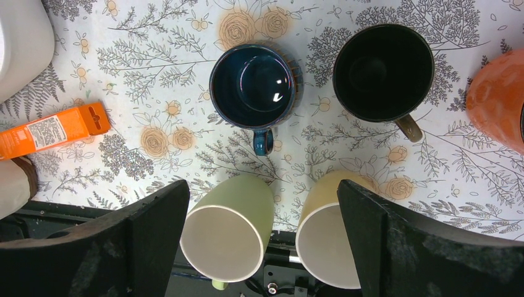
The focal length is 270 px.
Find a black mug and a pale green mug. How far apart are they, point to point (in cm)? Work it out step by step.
Black mug: pixel (384, 64), depth ≈ 25.5 cm
Pale green mug: pixel (228, 227), depth ≈ 29.5 cm
Difference across the image ≈ 22.8 cm
Depth difference = 29.5 - 25.5 = 4.0 cm
Straight-line distance = √(difference across the image² + depth difference²) = √(22.8² + 4.0²) = 23.1 cm
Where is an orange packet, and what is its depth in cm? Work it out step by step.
Pixel: (81, 122)
Edges: (48, 116), (56, 145)
Size in the image = √((56 - 48)² + (145 - 116)²) = 30 px
Real size ≈ 3.8 cm
Distance = focal length · real size / size in the image = 270 · 3.8 / 30 = 34.2 cm
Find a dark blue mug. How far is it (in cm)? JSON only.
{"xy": [255, 80], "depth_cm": 28.9}
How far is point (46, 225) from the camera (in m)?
0.434
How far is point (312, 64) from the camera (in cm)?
27.6
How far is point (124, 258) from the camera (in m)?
0.081
